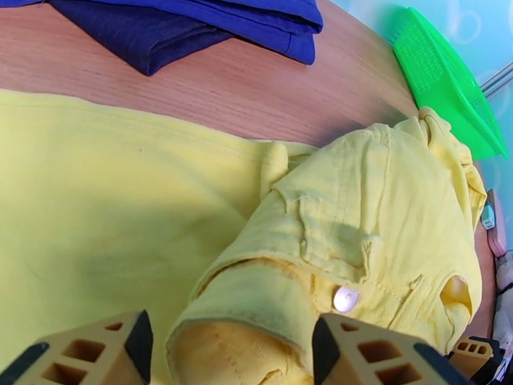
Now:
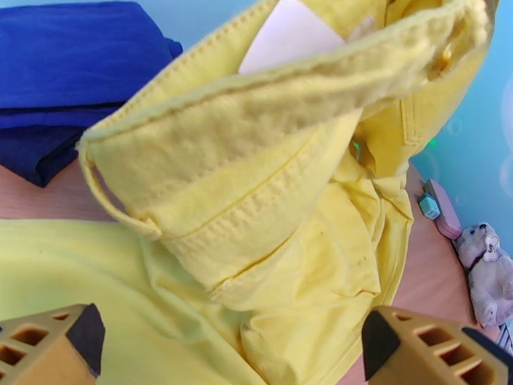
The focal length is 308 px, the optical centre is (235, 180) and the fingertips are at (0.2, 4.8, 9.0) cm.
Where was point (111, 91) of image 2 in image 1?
out of view
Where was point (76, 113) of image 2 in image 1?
[202, 5]
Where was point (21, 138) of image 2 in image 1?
[132, 15]
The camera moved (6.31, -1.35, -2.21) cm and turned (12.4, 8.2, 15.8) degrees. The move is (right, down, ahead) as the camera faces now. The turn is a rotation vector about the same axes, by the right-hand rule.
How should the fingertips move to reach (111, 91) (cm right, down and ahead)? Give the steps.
Same point in image 1: out of view, so can't triangulate
Depth by eye: about 27.9 cm
Right of the camera: about -12.4 cm
Down from the camera: about -9.0 cm
Offset = (right, down, depth) - fingertips = (-12.4, -9.0, 27.9) - (0.2, 4.8, 9.0) = (-12.6, -13.8, 18.9) cm
Between the fingers? no
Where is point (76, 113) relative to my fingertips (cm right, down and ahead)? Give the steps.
Same point in image 1: (202, 5)
Lens distortion: too large to triangulate
Depth by eye: about 26.4 cm
Right of the camera: about -15.6 cm
Down from the camera: about -6.6 cm
Offset = (right, down, depth) - fingertips = (-15.6, -6.6, 26.4) - (0.2, 4.8, 9.0) = (-15.8, -11.4, 17.4) cm
Between the fingers? no
